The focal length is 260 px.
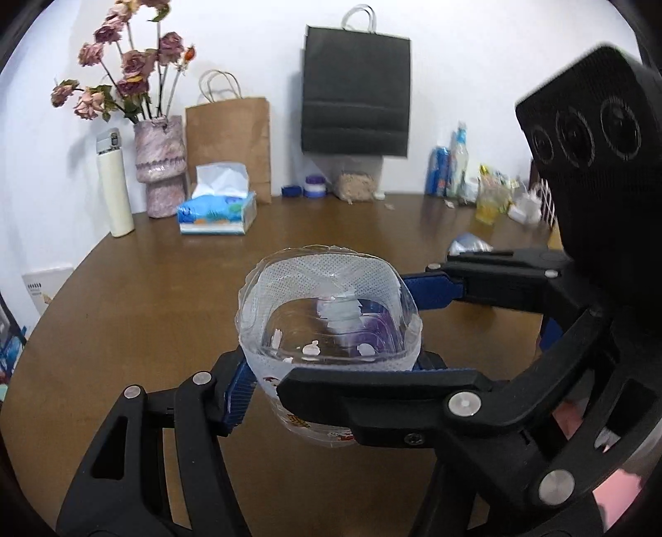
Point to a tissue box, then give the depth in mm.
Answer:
(217, 209), 412 mm

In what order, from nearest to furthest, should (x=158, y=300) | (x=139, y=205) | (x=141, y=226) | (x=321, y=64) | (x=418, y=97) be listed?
(x=158, y=300) < (x=321, y=64) < (x=141, y=226) < (x=139, y=205) < (x=418, y=97)

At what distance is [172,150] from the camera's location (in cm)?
45.4

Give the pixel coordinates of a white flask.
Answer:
(114, 182)

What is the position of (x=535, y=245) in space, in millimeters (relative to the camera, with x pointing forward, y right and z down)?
(500, 533, -46)

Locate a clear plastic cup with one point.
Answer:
[329, 326]

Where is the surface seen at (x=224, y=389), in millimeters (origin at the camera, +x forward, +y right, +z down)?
(71, -35, 42)

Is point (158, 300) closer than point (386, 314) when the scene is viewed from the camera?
No

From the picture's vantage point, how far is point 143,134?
0.39 metres

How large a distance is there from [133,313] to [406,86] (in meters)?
0.68

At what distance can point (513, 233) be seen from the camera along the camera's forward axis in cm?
55.2

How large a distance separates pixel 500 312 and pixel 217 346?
0.34 metres

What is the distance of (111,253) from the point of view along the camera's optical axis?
35.7 cm

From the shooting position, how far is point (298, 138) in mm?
619

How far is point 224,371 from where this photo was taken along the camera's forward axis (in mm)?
79

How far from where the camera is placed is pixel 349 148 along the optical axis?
1.773ft

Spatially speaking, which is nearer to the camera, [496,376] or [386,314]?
[386,314]

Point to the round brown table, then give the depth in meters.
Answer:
(166,289), 0.287 meters

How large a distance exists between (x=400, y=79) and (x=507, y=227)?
486 mm

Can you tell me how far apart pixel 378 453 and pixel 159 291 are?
0.31 m

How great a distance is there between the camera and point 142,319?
23.4 cm
